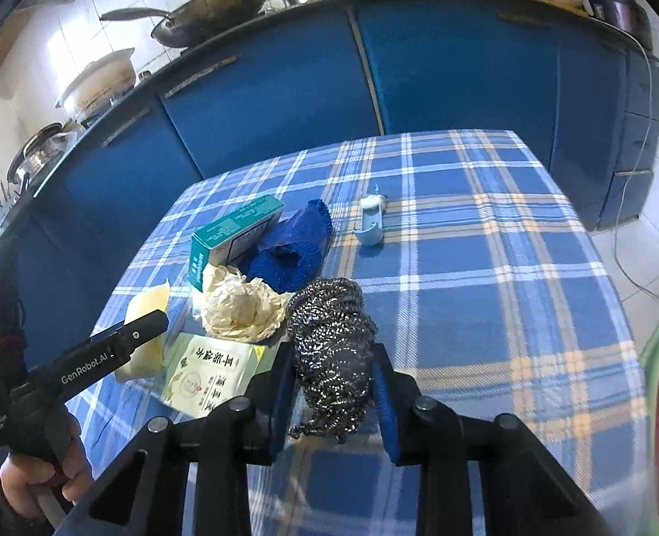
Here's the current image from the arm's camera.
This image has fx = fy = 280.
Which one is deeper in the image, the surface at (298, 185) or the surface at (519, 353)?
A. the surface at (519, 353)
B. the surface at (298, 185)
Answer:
B
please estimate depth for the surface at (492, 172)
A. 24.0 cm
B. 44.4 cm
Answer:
A
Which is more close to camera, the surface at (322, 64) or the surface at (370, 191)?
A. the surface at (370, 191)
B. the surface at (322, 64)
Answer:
A
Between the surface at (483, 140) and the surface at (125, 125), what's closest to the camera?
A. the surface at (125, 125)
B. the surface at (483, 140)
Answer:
B
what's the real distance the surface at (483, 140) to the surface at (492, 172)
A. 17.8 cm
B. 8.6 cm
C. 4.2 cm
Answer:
B
